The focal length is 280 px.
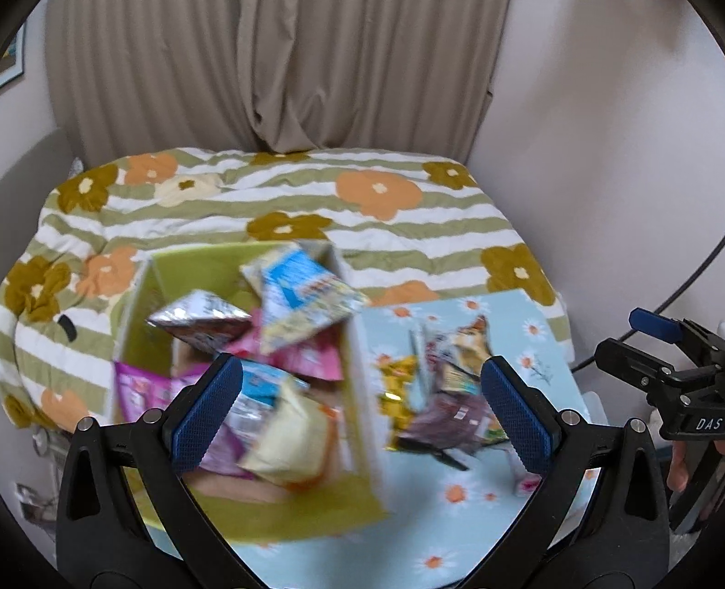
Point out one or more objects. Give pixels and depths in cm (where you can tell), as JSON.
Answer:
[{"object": "blue-and-white bag", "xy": [304, 294], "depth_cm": 27.5}, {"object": "pale yellow pack", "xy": [285, 445], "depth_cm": 23.1}, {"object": "purple pack", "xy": [138, 395], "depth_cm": 19.0}, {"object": "silver pyramid pack", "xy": [203, 317], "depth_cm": 27.5}, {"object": "light-blue daisy-print table", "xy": [455, 524]}, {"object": "bed", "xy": [409, 234], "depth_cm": 86.1}]

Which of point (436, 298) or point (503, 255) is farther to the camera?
point (503, 255)

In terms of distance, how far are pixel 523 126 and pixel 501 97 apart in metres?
0.214

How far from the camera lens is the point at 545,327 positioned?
0.461m

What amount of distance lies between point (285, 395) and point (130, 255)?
2.642 feet

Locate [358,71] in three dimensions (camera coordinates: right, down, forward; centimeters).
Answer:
(-1.9, -97.1, 95.8)

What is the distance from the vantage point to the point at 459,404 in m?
0.292

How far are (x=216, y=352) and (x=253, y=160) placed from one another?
1.001 m

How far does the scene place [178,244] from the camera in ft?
2.394

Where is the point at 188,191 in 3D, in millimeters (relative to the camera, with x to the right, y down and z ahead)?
(-608, -350, 806)

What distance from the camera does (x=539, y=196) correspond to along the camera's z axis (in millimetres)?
919

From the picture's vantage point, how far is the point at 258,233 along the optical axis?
30.16 inches

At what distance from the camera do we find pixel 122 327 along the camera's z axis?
22.4 cm

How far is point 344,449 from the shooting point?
1.002 feet

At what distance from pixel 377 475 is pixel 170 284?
33.9cm

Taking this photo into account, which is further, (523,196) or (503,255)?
(523,196)

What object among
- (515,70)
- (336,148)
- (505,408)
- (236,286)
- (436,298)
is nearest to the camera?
(505,408)

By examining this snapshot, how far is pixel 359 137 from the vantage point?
4.104ft
